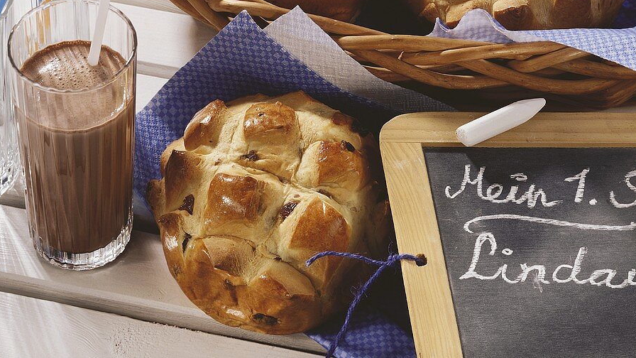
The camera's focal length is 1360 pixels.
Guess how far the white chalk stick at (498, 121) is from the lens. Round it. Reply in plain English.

Roughly 0.74 m from the viewpoint.

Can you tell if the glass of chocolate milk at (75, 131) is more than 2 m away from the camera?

no

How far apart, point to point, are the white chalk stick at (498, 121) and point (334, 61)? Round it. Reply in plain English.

It comes to 0.10 m.

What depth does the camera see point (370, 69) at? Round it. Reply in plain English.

The depth is 0.77 m.

